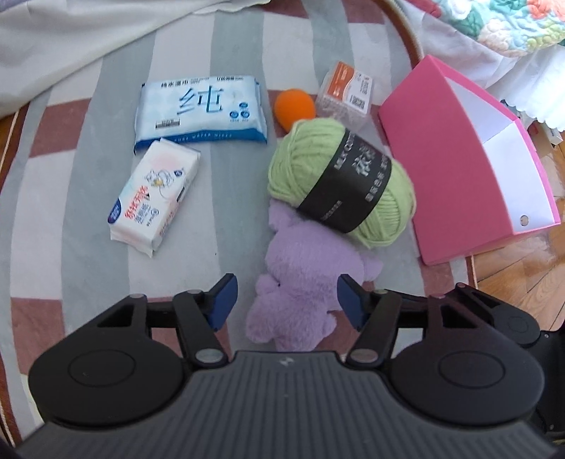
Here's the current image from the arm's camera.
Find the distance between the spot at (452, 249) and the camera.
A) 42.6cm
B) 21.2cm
B

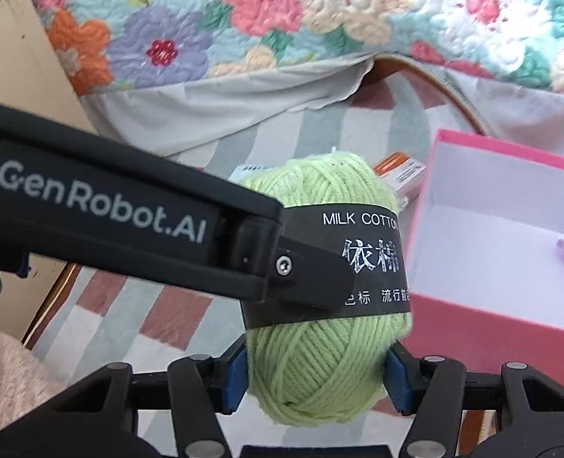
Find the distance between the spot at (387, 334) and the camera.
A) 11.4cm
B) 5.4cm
A

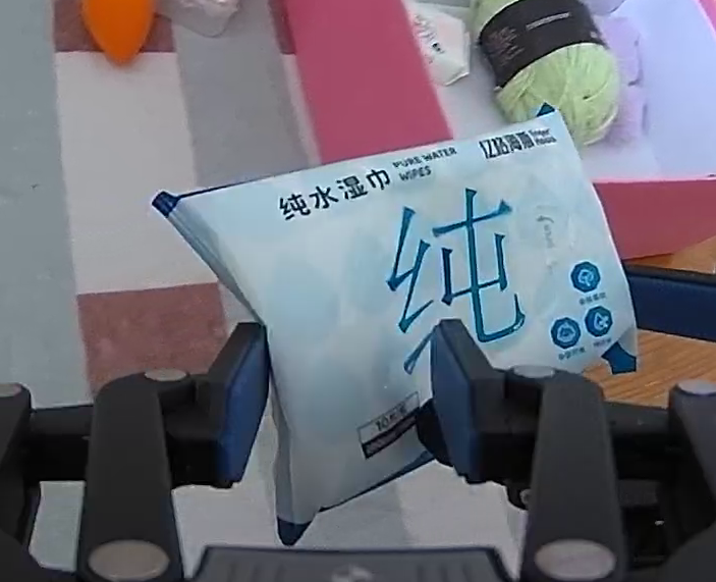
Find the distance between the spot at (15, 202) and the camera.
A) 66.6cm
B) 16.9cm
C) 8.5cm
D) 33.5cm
D

